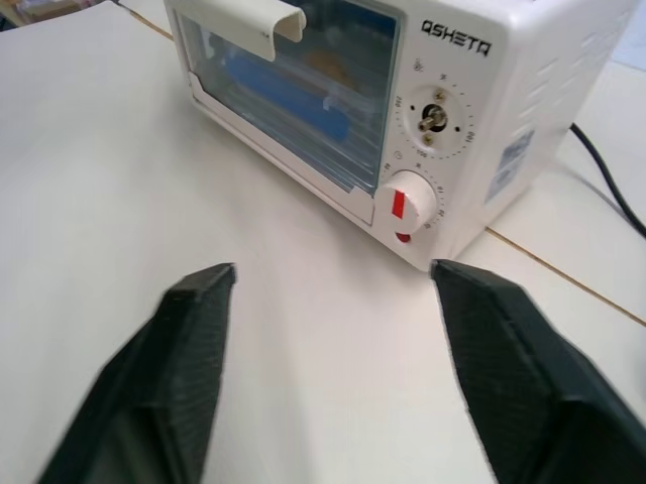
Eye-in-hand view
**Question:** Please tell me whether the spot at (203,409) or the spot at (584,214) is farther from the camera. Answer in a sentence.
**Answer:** Given the spot at (203,409) and the spot at (584,214), the farther one from the lens is the spot at (584,214).

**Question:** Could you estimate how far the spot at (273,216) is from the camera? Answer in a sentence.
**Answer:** The distance from the camera to the spot at (273,216) is 34.2 cm.

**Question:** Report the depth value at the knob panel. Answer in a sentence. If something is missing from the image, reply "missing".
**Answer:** The knob panel appears at a camera distance of 21.9 cm.

